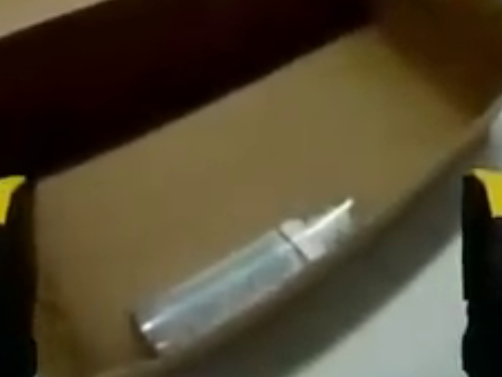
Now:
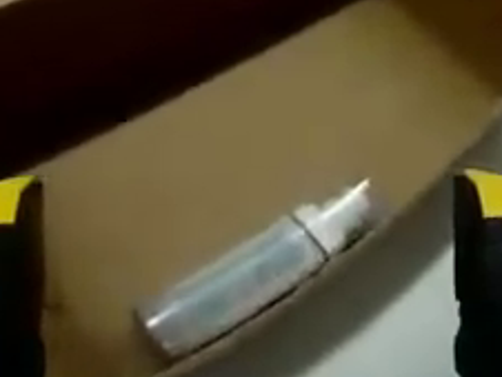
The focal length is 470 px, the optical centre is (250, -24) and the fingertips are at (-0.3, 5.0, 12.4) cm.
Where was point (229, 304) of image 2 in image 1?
[220, 310]
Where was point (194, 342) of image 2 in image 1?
[186, 343]
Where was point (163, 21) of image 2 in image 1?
[162, 50]
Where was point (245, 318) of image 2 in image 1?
[235, 322]
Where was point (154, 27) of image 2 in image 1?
[154, 56]
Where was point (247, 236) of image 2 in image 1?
[237, 247]
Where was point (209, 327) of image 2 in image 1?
[201, 330]
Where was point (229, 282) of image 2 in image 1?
[221, 290]
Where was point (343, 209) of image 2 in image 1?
[326, 226]
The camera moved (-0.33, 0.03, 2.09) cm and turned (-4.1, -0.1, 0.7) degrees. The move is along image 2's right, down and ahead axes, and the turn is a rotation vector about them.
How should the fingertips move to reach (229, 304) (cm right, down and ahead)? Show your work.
Same point in image 1: (220, 310)
Lens distortion: too large to triangulate
Depth ~ 15.0 cm
Right of the camera ~ -0.8 cm
Down from the camera ~ 12.8 cm
Offset = (right, down, depth) - fingertips = (-0.8, 12.8, 15.0) - (-0.3, 5.0, 12.4) = (-0.5, 7.8, 2.6) cm
Between the fingers? no
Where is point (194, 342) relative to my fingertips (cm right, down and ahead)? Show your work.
Same point in image 1: (186, 343)
Lens distortion: large, but it has little effect on this depth
With the camera's turn undone = (186, 343) rotated by (4.1, 0.1, -0.7) degrees = (194, 292)
Disparity in y = 292 - 342 = -50 px
Pixels from centre = 292 - (-24) = 316 px
Depth = (focal length * move down - pixels from centre * move ahead) / disparity = (470 * 0.03 - 316 * 2.09) / (-50) = (14.1 - 660.44) / (-50) = -646.34 / (-50) = 12.9 cm
Right of the camera ~ -2.0 cm
Down from the camera ~ 13.1 cm
Offset = (right, down, depth) - fingertips = (-2.0, 13.1, 12.9) - (-0.3, 5.0, 12.4) = (-1.7, 8.1, 0.5) cm
Between the fingers? no
